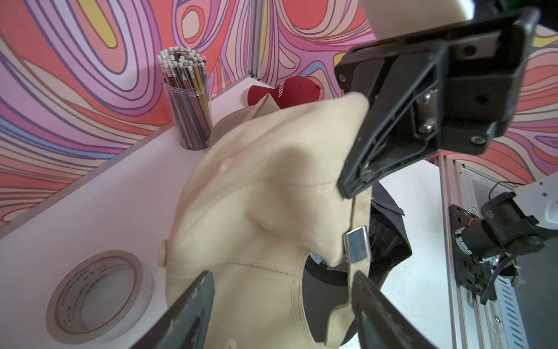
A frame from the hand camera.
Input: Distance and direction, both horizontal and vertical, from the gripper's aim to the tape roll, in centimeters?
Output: Translate 26.0 centimeters to the left and 18.9 centimeters down.
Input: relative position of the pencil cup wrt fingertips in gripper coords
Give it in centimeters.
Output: To get to the pencil cup: 17.6 centimeters to the left, 3.3 centimeters up and 33.8 centimeters forward.
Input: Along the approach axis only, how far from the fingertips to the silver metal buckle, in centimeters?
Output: About 3.7 centimeters along the axis.
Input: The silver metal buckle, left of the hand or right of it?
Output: It's right for the silver metal buckle.
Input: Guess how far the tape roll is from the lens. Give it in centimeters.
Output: Looks like 28.1 centimeters.
